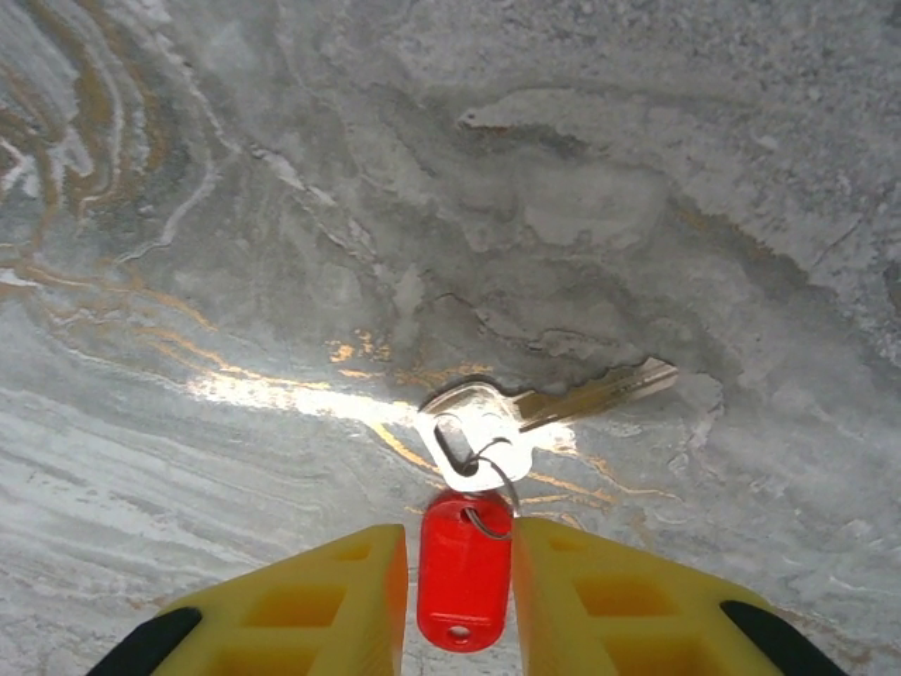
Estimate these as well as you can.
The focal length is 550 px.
1. What's the distance from the claw tips to the red tag near [462, 571]? Report lengths in centimetres. Number only.
3.4
2. Where do I need to move, side to side and up and down, to be pointing at the keys near [555, 406]? Report lengths in centimetres. Number only. Positive means left and down.
-2.0, -1.1
3. Compute the depth of the keys near [555, 406] in camera coordinates. Report lengths in centimetres. Number only.
11.4
